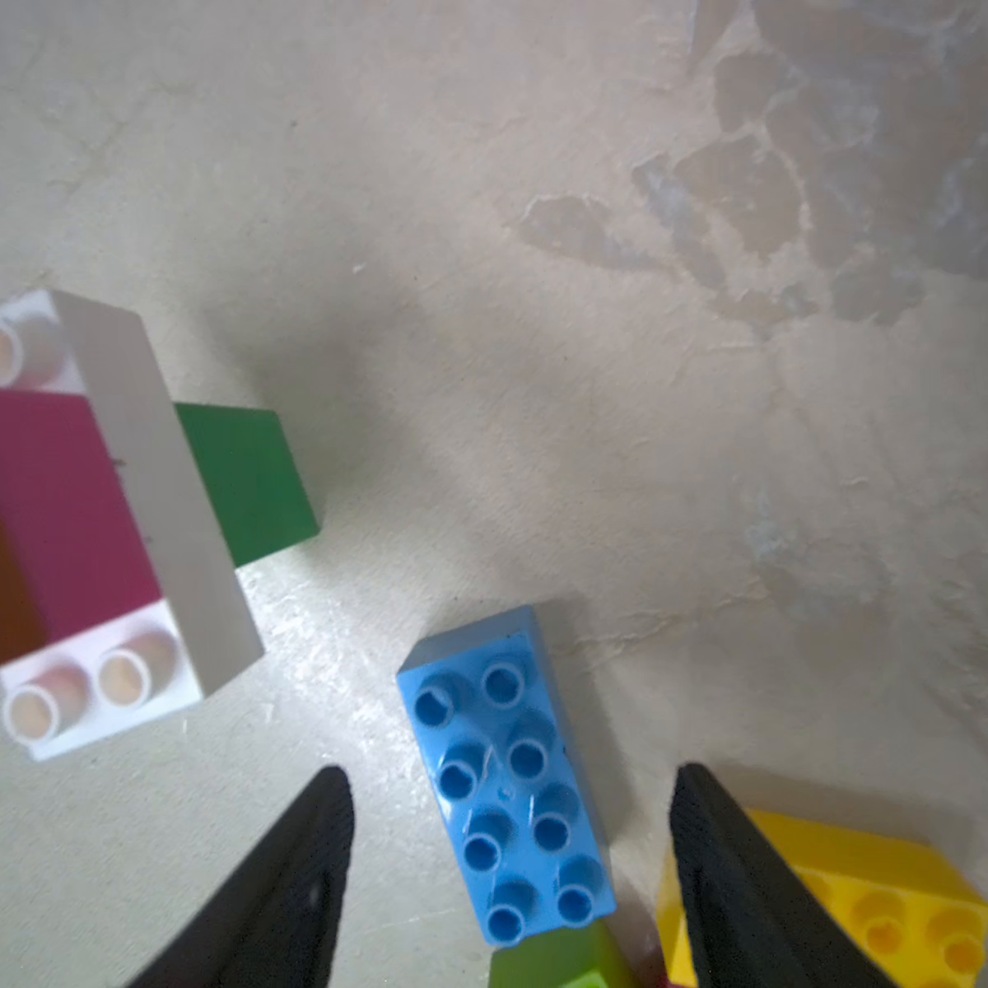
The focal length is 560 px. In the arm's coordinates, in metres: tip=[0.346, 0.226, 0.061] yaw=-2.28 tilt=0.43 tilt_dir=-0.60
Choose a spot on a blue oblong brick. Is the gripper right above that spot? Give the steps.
Blue oblong brick: pixel (505, 777)
Where the gripper would land: (521, 731)
Error right in the picture ≈ -0.004 m
Error up in the picture ≈ -0.011 m
Picture right, in the arm's axes = (cos(yaw), sin(yaw)) = (cos(-2.28), sin(-2.28)) = (-0.651, -0.759)
Picture up, in the arm's axes = (-sin(yaw), cos(yaw)) = (0.759, -0.651)
Move = error right × picture right + error up × picture up = -0.004 × (-0.651, -0.759) + (-0.011) × (0.759, -0.651) = (-0.006, 0.010) m
Target = tip + move = (0.346, 0.226) + (-0.006, 0.010) = (0.340, 0.236) m
Length of the move = √((-0.006)² + 0.010²) = 0.012 m
Lined up (within 0.02 m)? 0.012 < 0.02, so yes
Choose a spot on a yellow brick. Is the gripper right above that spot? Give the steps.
Yellow brick: pixel (875, 881)
Where the gripper would land: (521, 731)
Error right in the picture ≈ 0.079 m
Error up in the picture ≈ -0.030 m
Picture right, in the arm's axes = (cos(yaw), sin(yaw)) = (cos(-2.28), sin(-2.28)) = (-0.651, -0.759)
Picture up, in the arm's axes = (-sin(yaw), cos(yaw)) = (0.759, -0.651)
Move = error right × picture right + error up × picture up = 0.079 × (-0.651, -0.759) + (-0.030) × (0.759, -0.651) = (-0.074, -0.040) m
Target = tip + move = (0.346, 0.226) + (-0.074, -0.040) = (0.272, 0.186) m
Length of the move = √((-0.074)² + (-0.040)²) = 0.084 m
Lined up (within 0.02 m)? 0.084 ≥ 0.02, so no
